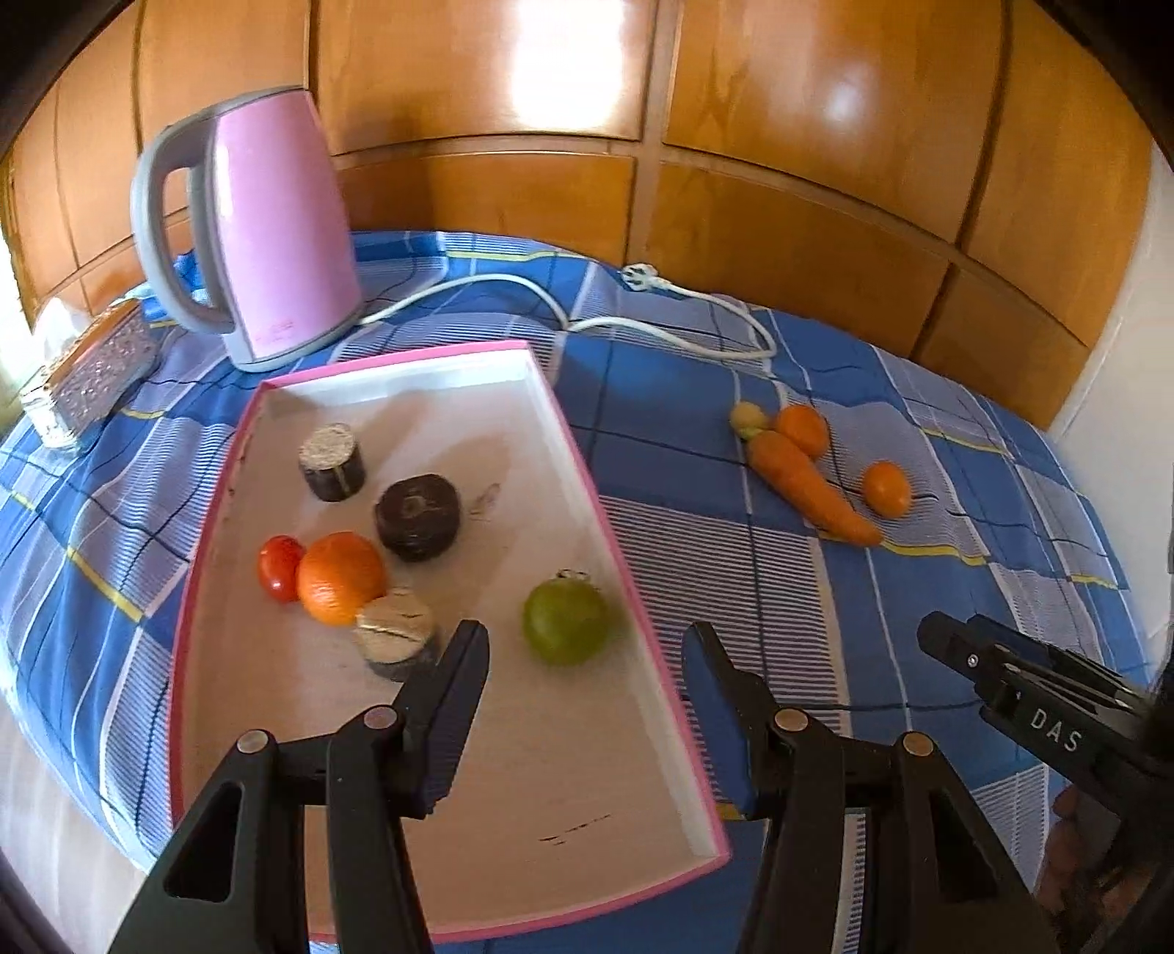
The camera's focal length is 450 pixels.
(1) If the gripper ignored the item closer to the image's bottom edge, which of the carrot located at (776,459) or the green fruit located at (564,614) would it pick?
Solution: The carrot.
(2) To drag the carrot toward the middle of the image, which side of it do you hold, right or left?
Solution: Left.
(3) Would a hand coming straight in from the right edge of the frame pass the carrot's horizontal position before reaching the green fruit located at (564,614)'s?
Solution: Yes.
(4) Which would a lidar pulse from the camera bounce back from later: the green fruit located at (564,614) or the carrot?
Solution: The carrot.
(5) If the camera's near clipping plane were pushed steadily outward, which of the carrot or the green fruit located at (564,614) would get clipped first?
Solution: The green fruit.
